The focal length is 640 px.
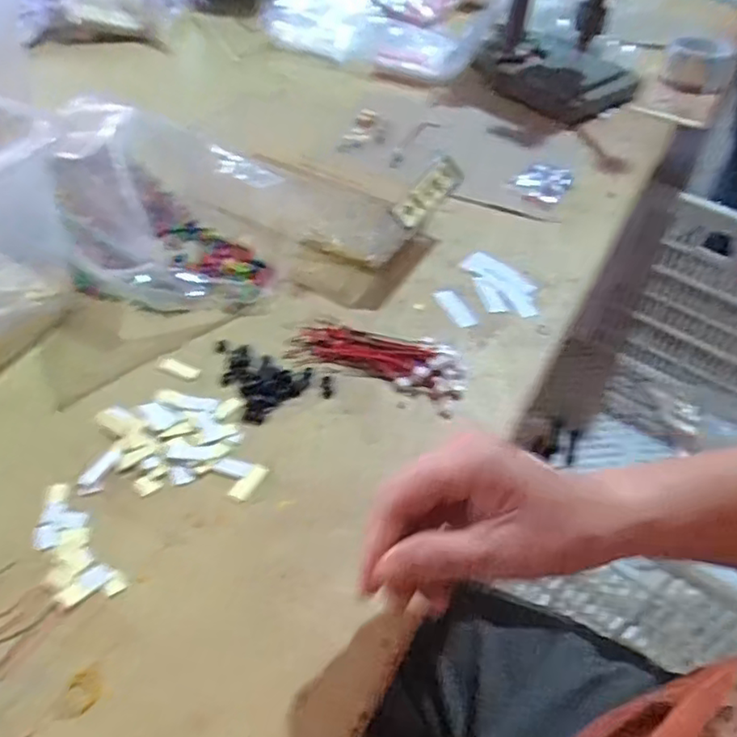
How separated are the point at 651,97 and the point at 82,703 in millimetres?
1001

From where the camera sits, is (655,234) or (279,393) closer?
(279,393)

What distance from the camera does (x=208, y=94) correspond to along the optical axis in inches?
36.97

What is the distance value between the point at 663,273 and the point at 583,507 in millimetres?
869

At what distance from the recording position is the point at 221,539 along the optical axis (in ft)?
1.237

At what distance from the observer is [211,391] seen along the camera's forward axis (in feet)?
1.496

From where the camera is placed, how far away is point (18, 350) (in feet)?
1.459

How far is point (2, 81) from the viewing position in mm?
776

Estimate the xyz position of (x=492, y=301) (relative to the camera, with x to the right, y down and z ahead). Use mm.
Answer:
(108, -59, 554)

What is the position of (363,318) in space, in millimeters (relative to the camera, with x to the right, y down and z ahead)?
(-4, -41, 525)

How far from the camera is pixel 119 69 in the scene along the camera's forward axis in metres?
0.917

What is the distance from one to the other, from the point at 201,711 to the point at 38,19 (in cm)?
92.2

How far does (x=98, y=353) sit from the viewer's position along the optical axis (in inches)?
18.45

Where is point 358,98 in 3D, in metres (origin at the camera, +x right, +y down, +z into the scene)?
(-0.014, -0.382, 0.899)

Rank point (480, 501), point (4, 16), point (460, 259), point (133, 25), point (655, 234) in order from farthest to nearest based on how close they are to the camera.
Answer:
point (655, 234) → point (133, 25) → point (4, 16) → point (460, 259) → point (480, 501)

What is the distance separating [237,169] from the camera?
1.720ft

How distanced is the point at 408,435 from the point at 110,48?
30.75 inches

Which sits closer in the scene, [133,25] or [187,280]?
[187,280]

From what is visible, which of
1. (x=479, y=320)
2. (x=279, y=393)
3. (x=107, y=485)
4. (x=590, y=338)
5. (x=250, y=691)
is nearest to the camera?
(x=250, y=691)

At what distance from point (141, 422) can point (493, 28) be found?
0.827 metres

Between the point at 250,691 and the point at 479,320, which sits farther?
the point at 479,320

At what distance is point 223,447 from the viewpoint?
420 millimetres

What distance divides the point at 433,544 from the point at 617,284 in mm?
908
